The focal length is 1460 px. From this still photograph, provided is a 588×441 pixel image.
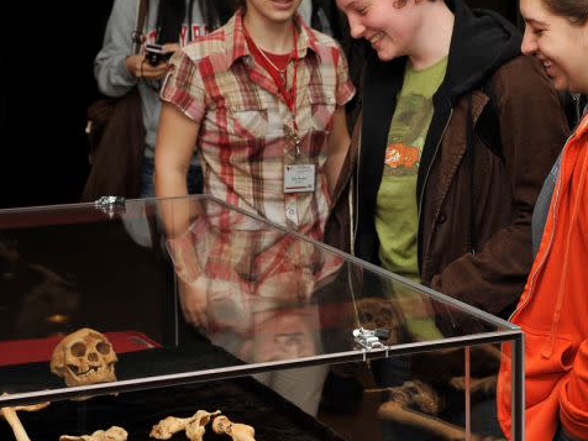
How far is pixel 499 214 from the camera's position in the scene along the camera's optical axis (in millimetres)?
2990

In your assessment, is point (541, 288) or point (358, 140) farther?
point (358, 140)

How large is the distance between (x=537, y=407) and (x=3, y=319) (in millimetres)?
987

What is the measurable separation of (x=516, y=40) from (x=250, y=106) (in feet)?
3.66

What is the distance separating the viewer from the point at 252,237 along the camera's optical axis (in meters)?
3.16

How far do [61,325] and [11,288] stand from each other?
31cm

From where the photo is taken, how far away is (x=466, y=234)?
3.00 metres

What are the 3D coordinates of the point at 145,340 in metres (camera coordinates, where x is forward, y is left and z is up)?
(2.45, 0.25, -0.20)

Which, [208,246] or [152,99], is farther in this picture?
[152,99]

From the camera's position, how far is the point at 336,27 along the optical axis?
484 centimetres

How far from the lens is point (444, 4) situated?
3152 mm

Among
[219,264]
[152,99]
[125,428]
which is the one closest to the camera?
[125,428]

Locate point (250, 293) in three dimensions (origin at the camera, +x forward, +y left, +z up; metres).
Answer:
(2.72, 0.08, -0.14)

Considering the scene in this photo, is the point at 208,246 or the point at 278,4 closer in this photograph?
the point at 208,246

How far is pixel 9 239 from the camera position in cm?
325

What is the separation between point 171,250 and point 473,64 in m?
0.76

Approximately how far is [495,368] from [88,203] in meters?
1.77

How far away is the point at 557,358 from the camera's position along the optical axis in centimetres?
245

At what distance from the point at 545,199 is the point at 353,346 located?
63cm

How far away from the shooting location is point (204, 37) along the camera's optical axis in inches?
158

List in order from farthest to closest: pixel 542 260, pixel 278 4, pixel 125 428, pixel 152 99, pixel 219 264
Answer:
pixel 152 99
pixel 278 4
pixel 219 264
pixel 542 260
pixel 125 428

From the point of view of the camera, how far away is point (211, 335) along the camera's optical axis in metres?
2.39

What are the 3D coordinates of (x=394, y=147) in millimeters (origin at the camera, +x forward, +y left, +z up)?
(3129, -216, 157)
